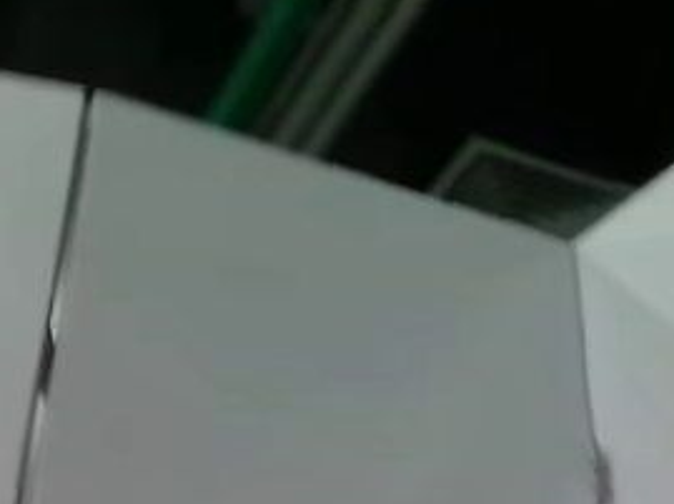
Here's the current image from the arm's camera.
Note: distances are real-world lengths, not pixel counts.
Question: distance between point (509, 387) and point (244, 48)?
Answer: Approx. 225.1 centimetres

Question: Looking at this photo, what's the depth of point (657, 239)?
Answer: Approx. 113.9 centimetres

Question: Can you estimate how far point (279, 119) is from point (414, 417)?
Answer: Approx. 204.1 centimetres

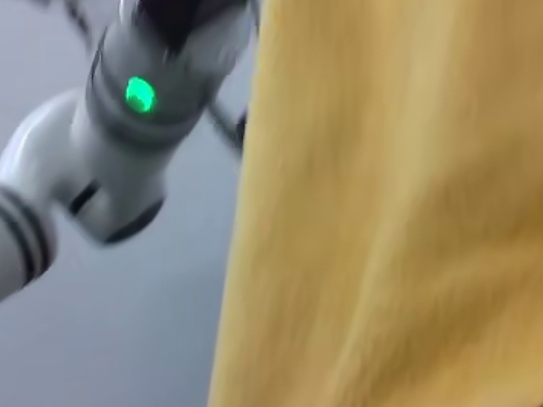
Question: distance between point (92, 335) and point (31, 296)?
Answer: Approx. 5.7 centimetres

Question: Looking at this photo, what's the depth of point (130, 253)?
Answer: Approx. 72.8 centimetres

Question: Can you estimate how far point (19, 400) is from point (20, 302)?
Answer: Approx. 7.5 centimetres

